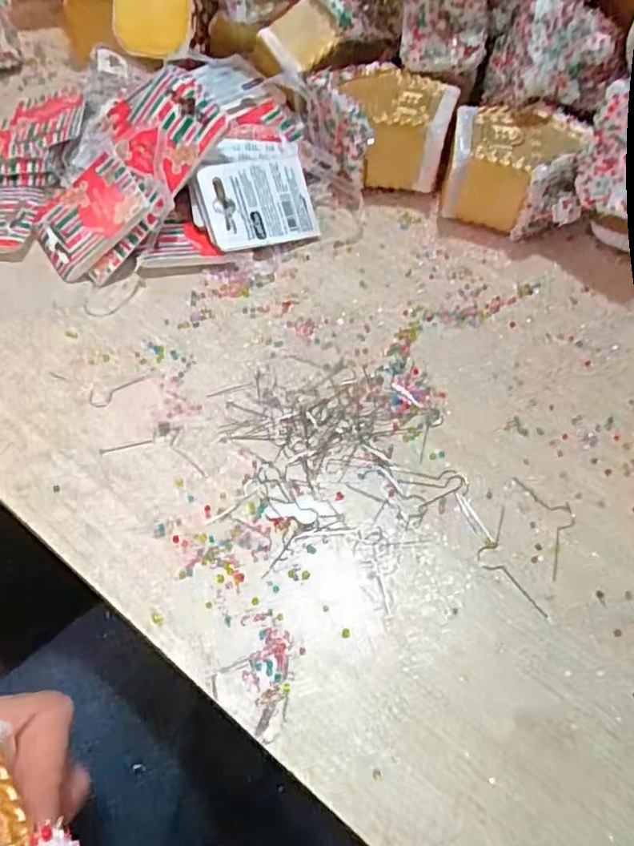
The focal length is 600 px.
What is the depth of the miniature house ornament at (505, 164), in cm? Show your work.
Edge pixels: (440, 196), (576, 196)
True span ≈ 7.4 cm
Span in the image = 576 − 440 = 136 px
Distance = focal length × true span ÷ span in the image = 600 × 7.4 ÷ 136 = 32.6 cm
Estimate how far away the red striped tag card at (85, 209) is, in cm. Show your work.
Edge pixels: (46, 257), (131, 174)
True span ≈ 6.0 cm
Span in the image = √((131 − 46)² + (257 − 174)²) = 119 px
Distance = focal length × true span ÷ span in the image = 600 × 6.0 ÷ 119 = 30.3 cm
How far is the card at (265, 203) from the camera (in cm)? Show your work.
Edge pixels: (202, 214), (310, 195)
True span ≈ 5.7 cm
Span in the image = √((310 − 202)² + (214 − 195)²) = 110 px
Distance = focal length × true span ÷ span in the image = 600 × 5.7 ÷ 110 = 31.1 cm
